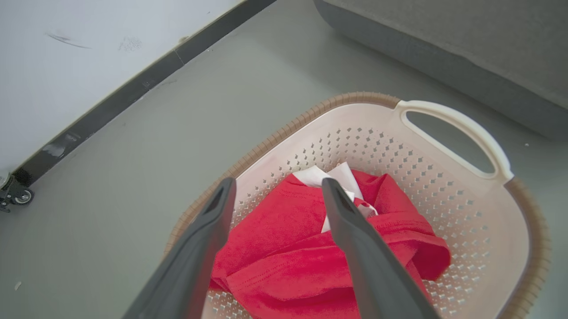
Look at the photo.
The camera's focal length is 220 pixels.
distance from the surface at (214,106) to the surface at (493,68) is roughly 48.2 centimetres
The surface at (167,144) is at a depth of 46.1 centimetres.
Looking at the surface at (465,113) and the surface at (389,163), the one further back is the surface at (465,113).
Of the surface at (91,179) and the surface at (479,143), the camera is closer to the surface at (479,143).
